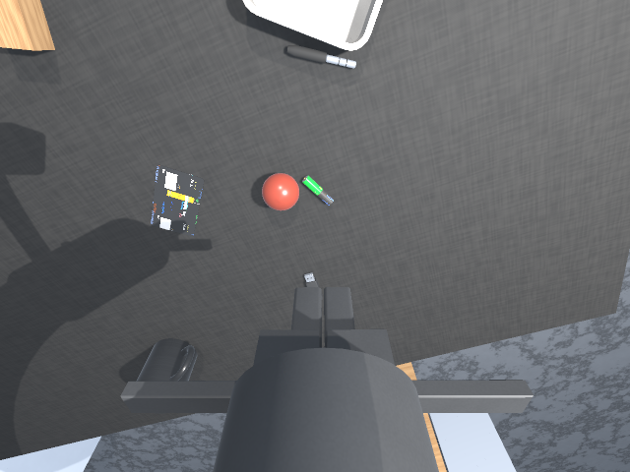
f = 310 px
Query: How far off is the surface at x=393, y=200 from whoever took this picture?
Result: 38.7 cm
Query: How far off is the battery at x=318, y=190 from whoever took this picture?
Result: 36.7 cm
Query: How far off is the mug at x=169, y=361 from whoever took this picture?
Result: 48.0 cm
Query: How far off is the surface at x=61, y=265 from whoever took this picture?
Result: 43.0 cm
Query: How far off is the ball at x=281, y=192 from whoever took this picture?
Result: 33.4 cm
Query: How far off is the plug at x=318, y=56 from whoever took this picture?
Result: 29.4 cm
